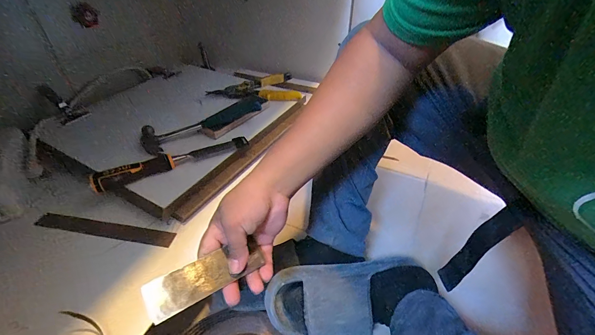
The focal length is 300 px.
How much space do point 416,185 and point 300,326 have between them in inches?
18.83

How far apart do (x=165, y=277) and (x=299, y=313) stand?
20.9 centimetres

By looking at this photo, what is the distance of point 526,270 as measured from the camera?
0.509 m

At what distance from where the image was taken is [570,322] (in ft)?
0.852

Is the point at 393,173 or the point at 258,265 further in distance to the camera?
the point at 393,173

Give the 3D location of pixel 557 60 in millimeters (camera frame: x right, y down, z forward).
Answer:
(236, -97, 267)

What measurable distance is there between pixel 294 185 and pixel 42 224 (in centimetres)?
44.7

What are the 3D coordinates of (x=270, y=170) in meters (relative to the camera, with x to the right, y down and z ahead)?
(-0.032, 0.004, 0.355)

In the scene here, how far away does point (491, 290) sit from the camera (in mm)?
522

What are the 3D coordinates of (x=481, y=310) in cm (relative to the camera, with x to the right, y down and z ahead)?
(32.3, 25.1, 51.9)

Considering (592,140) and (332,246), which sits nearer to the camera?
(592,140)

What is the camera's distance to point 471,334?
354mm

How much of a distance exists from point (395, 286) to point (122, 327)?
388 mm

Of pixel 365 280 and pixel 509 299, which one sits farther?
pixel 509 299

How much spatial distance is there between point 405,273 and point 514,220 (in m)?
0.206

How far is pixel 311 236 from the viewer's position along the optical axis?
507mm

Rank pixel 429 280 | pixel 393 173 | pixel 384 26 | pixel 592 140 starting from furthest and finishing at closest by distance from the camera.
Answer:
pixel 393 173
pixel 429 280
pixel 384 26
pixel 592 140

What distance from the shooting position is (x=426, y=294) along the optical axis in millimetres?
415

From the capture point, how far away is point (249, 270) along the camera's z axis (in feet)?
1.174

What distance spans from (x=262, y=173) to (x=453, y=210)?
54.0cm

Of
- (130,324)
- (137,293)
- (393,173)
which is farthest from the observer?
(393,173)

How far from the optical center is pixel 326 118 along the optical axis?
0.361 m

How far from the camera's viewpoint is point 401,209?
2.318 feet
